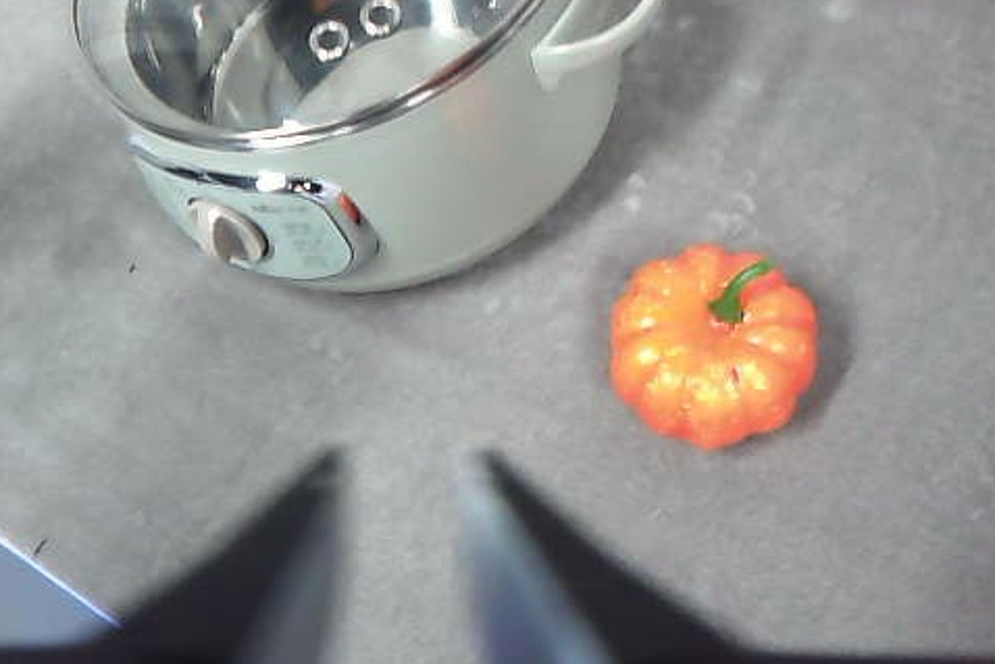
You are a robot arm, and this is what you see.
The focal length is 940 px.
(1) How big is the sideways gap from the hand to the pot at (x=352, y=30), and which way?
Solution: 30 millimeters left
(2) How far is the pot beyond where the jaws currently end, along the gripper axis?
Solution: Roughly 437 millimeters
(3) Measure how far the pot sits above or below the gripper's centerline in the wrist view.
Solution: 15 millimeters up
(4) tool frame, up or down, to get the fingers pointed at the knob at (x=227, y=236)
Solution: Down
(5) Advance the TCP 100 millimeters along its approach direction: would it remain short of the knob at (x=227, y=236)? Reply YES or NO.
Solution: YES
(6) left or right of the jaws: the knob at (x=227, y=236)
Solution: Left
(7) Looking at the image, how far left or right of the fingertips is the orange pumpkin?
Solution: 118 millimeters right
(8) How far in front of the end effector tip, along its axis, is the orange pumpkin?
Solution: Roughly 211 millimeters
